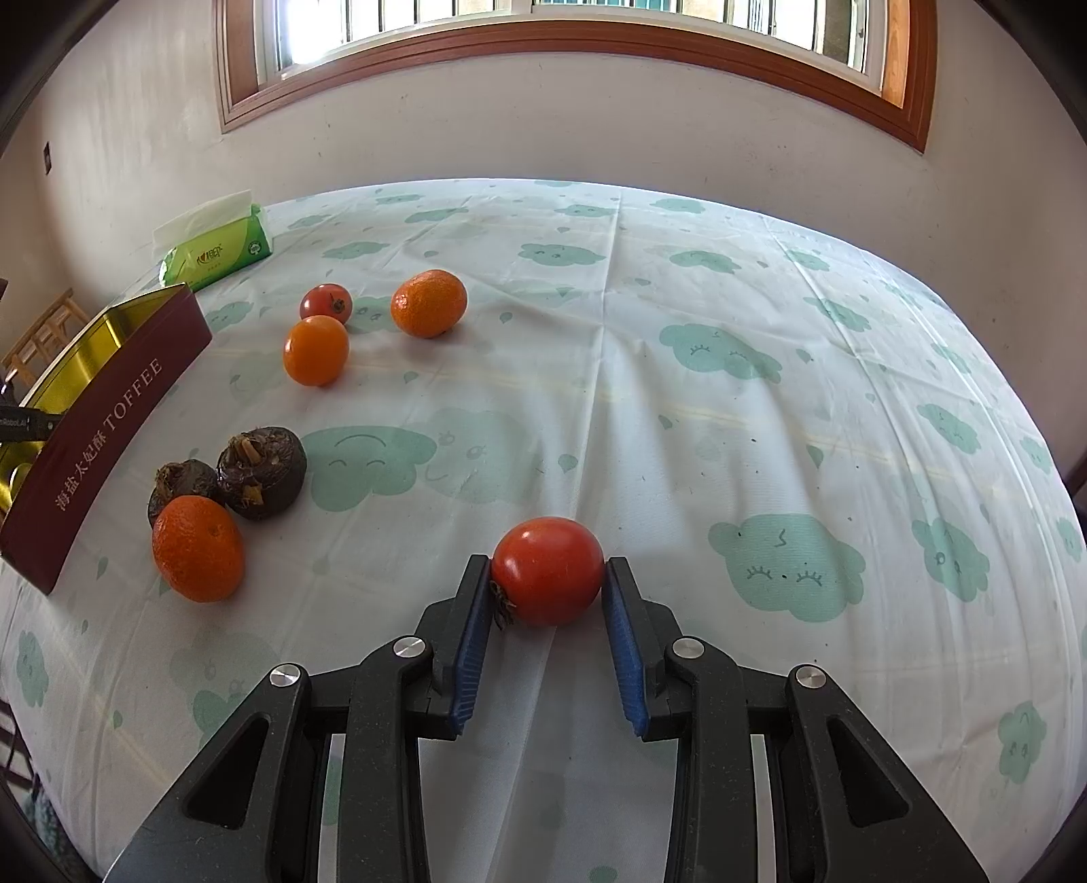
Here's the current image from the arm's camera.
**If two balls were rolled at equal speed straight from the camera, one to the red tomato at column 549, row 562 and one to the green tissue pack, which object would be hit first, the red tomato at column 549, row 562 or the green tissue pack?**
The red tomato.

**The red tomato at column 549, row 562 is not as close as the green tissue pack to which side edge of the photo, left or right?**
Left.

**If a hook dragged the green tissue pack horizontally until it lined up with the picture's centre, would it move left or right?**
Right.

